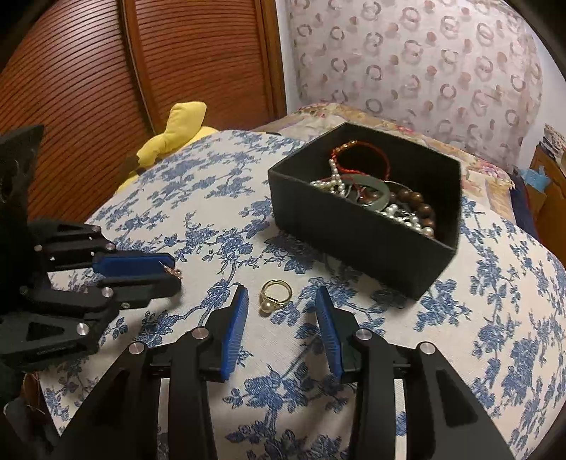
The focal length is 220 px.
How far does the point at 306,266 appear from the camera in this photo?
15.5cm

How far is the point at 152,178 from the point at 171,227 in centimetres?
14.2

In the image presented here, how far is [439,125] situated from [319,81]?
3.797 feet

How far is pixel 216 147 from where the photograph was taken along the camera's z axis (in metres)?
0.320

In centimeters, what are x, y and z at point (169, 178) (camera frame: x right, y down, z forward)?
(-15.9, -8.5, 27.0)

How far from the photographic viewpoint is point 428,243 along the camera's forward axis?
9.3 centimetres

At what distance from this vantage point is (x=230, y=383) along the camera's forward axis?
0.342 ft

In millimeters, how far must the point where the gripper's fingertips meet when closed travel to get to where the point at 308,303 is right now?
18

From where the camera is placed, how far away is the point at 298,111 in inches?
43.88

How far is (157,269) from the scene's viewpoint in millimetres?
129

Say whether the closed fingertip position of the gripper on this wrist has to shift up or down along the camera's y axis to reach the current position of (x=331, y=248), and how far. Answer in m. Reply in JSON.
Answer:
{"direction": "up", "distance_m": 0.029}

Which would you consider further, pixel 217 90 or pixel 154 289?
pixel 217 90

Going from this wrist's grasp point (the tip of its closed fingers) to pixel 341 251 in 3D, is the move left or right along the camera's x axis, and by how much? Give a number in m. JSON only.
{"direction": "right", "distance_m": 0.040}

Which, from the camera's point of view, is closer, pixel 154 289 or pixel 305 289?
pixel 154 289

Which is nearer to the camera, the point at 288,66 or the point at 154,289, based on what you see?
the point at 154,289

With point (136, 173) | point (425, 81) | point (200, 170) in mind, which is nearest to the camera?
point (200, 170)

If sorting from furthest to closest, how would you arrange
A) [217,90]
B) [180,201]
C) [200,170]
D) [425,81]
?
[425,81] > [217,90] > [200,170] > [180,201]

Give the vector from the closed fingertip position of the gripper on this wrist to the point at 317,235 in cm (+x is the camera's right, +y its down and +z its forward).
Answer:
(2.4, -3.9, 2.3)

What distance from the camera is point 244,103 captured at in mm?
946

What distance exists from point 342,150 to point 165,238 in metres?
0.196

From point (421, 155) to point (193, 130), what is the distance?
22.31 inches

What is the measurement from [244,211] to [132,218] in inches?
5.81

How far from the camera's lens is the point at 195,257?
0.170m

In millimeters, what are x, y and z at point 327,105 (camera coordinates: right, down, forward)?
(267, -788, 1099)

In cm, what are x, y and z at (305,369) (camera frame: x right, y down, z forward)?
(1.3, 7.4, 10.8)

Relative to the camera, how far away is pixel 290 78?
1.733 m

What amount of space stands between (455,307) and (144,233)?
0.289m
